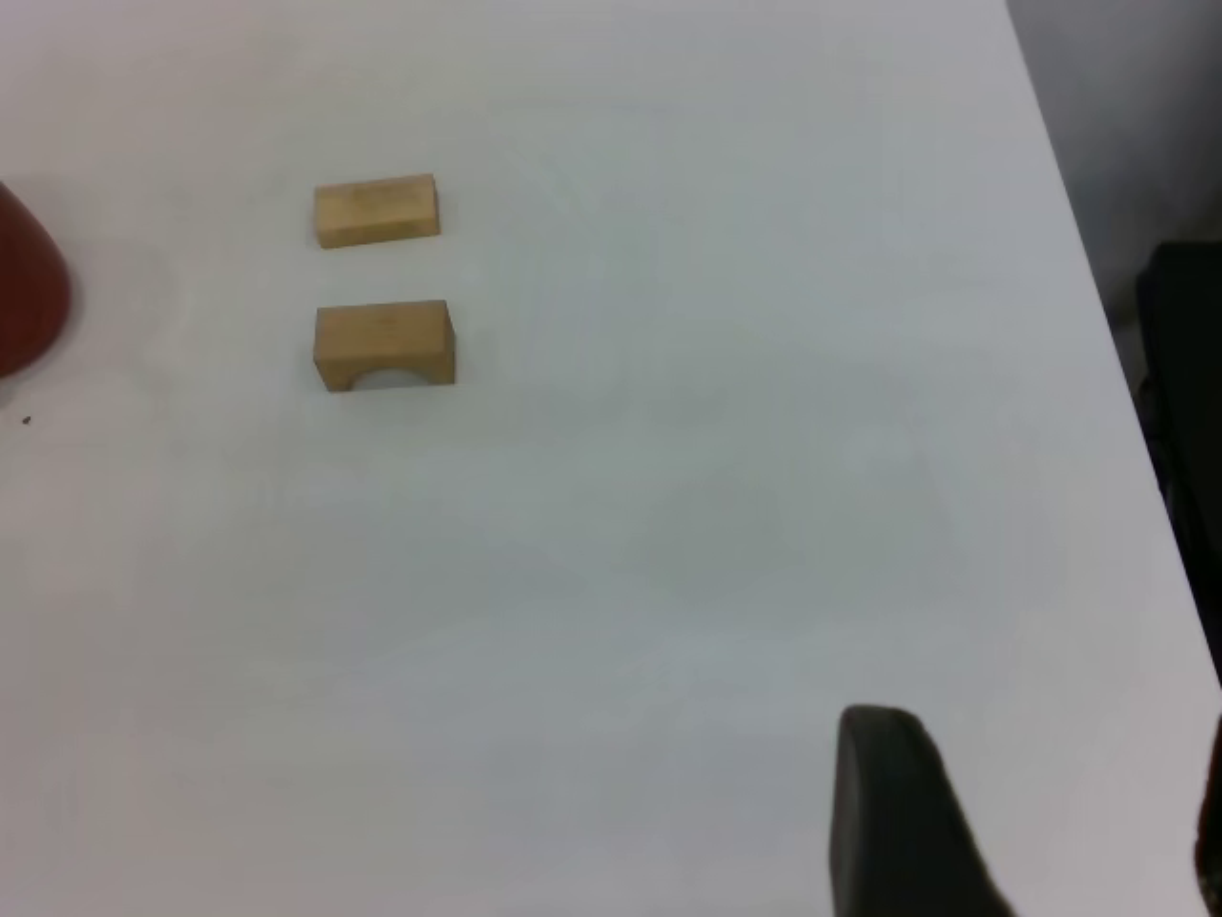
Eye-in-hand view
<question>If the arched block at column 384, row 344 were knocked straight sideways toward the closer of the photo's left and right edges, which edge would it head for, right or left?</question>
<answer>left</answer>
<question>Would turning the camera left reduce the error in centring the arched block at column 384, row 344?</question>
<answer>yes</answer>
